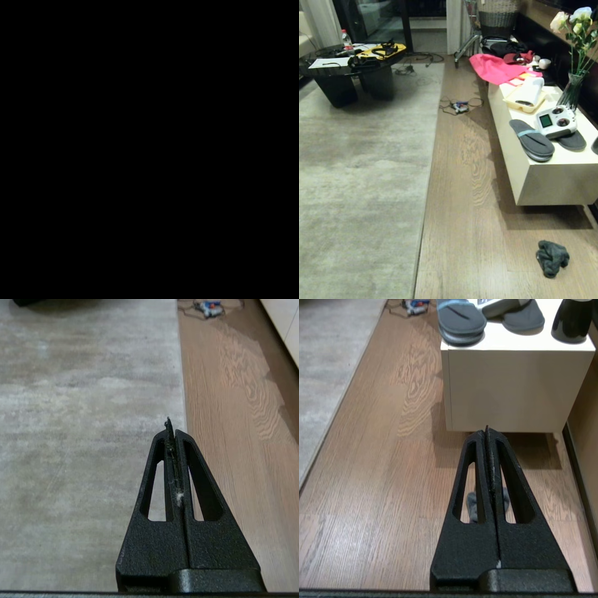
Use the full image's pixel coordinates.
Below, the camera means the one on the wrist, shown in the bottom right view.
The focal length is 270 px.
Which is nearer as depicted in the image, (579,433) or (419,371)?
(579,433)

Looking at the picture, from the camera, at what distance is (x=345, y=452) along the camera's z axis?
3.156ft

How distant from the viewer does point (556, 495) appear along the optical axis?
0.821 m

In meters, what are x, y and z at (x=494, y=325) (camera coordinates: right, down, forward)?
(0.121, -0.326, 0.699)

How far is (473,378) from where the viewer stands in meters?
0.703

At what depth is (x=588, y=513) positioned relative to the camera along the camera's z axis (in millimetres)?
771

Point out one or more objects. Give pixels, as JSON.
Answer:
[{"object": "cloth", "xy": [471, 504]}]

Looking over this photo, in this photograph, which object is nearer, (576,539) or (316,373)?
(576,539)

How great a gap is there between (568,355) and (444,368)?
31.3 cm

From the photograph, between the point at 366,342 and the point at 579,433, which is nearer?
the point at 579,433

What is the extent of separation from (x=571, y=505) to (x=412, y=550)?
489mm

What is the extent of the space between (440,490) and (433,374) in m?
0.614

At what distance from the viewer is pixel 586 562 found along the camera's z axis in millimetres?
690

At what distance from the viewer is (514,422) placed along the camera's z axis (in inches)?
32.43

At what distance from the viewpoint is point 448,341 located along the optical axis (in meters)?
0.642

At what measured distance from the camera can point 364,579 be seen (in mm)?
698

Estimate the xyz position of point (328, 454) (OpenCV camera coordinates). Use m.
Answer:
(-0.422, 0.020, 0.960)

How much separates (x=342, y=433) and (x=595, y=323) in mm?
910
